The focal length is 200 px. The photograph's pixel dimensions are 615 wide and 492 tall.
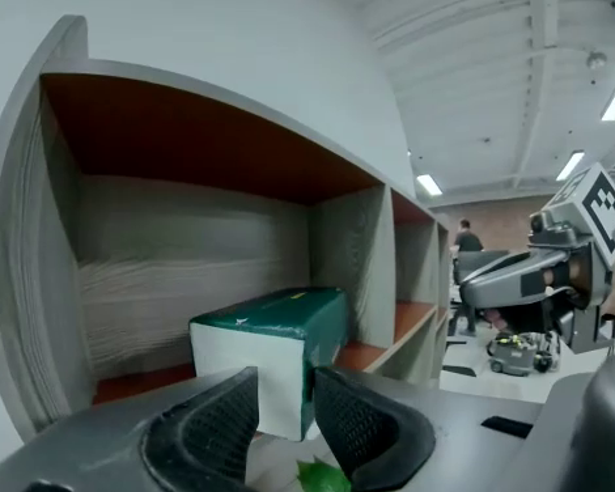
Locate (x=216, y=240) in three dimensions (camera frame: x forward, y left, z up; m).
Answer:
(0.217, 0.106, 0.009)

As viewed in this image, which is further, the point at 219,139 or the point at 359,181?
the point at 359,181

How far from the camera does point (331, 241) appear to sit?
0.30 m

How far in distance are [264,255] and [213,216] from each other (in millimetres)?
86

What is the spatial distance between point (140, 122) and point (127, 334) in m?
0.19

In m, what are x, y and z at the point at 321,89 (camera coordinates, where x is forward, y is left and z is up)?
(0.402, -0.039, 0.358)

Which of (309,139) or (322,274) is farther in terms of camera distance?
(322,274)

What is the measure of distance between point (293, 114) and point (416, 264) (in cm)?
45.1

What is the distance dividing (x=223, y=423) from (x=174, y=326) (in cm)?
16.0

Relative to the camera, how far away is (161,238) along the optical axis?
0.566ft

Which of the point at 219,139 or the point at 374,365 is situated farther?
the point at 374,365

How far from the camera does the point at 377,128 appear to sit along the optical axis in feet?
1.96

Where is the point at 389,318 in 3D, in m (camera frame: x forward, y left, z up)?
(0.232, -0.104, -0.089)

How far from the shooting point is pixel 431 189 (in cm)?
382.8

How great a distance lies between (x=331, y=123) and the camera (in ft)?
1.35

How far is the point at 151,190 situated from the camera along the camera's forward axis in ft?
0.55

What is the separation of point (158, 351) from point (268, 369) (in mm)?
151

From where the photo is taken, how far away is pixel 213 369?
0.10m

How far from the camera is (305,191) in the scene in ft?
0.87

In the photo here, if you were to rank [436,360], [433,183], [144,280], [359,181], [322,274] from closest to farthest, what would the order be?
[144,280]
[359,181]
[322,274]
[436,360]
[433,183]

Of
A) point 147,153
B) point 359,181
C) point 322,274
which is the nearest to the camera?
point 147,153

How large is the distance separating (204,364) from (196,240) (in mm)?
143

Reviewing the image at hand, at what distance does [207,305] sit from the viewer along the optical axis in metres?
0.20
